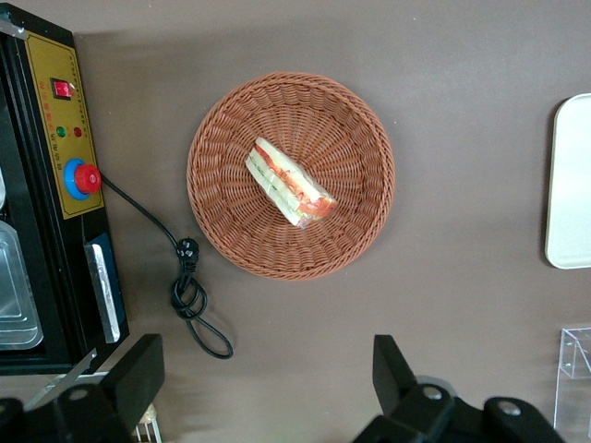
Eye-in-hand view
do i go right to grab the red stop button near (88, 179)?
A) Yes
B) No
B)
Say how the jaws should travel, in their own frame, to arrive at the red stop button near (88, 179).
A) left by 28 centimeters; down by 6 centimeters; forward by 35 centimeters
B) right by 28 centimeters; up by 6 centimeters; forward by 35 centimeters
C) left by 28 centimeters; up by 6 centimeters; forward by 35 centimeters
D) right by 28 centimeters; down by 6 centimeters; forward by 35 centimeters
C)
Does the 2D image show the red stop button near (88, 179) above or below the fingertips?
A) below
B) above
B)
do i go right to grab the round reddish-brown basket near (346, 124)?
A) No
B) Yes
B)
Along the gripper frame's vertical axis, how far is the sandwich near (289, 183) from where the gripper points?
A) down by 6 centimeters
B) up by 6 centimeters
B)
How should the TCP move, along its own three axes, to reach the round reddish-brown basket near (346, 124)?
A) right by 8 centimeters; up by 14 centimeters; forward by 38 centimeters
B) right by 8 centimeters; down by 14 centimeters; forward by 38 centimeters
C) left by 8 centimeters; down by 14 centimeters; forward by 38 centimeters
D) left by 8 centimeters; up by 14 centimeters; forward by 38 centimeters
A)
